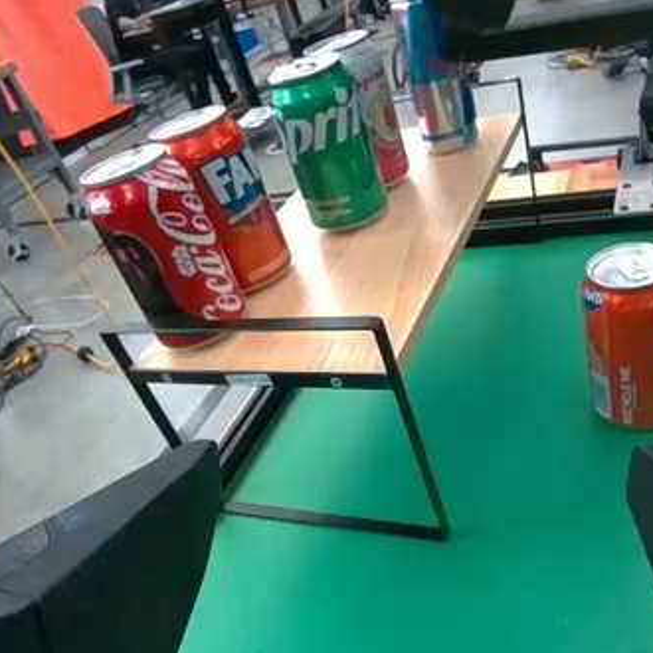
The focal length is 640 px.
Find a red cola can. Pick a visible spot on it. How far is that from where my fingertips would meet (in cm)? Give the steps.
Where the fingertips would meet: at (427, 470), depth ≈ 11.0 cm
Red cola can: at (145, 202), depth ≈ 36.4 cm
Forward = object depth - fingertip depth = 36.4 - 11.0 = 25.4 cm
Right of the fingertips ≈ -13.7 cm
Down from the fingertips ≈ -10.7 cm
Distance = sqrt(forward^2 + right^2 + down^2) = sqrt(25.4^2 + (-13.7)^2 + (-10.7)^2) = 30.8 cm
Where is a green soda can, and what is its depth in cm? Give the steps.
Pixel: (315, 92)
Opposite edges: (302, 58), (354, 226)
Apparent span = sqrt((354 - 302)^2 + (226 - 58)^2) = 176 px
Real span ≈ 12.5 cm
Depth = focal length * real span / apparent span = 640 * 12.5 / 176 = 45.5 cm
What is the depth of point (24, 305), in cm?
323.4
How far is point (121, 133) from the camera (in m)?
5.063
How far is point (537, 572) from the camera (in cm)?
39.5
